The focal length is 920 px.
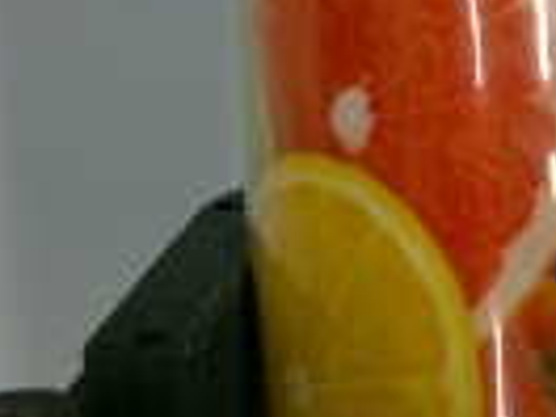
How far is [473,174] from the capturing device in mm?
67

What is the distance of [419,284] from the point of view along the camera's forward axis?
6.9cm

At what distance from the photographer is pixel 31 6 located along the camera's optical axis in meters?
0.24

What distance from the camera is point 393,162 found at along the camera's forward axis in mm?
70

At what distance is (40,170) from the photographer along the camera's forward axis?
0.776ft

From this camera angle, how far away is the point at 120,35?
0.786ft

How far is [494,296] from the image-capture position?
0.215 ft

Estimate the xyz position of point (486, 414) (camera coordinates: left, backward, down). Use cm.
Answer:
(-1.5, -6.5, 1.5)

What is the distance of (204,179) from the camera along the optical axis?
0.796 feet

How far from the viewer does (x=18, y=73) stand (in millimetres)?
236
